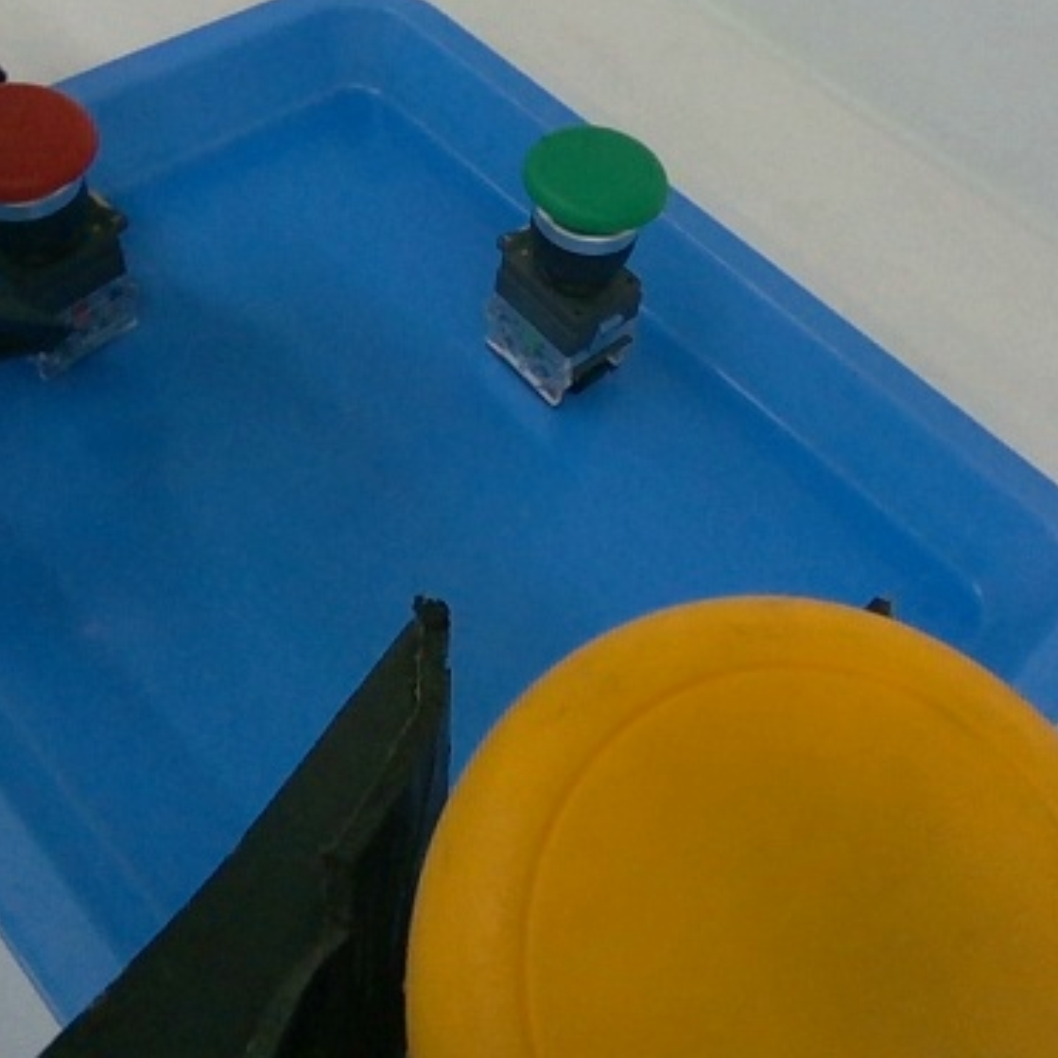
Prompt: Would a 6 centimetres slot accommodate the green button widthwise? (Y/N)
Response: Y

Prompt: Pick the nearer of the yellow cap seen at x=761, y=829 and the red cap seen at x=12, y=143.
Response: the yellow cap

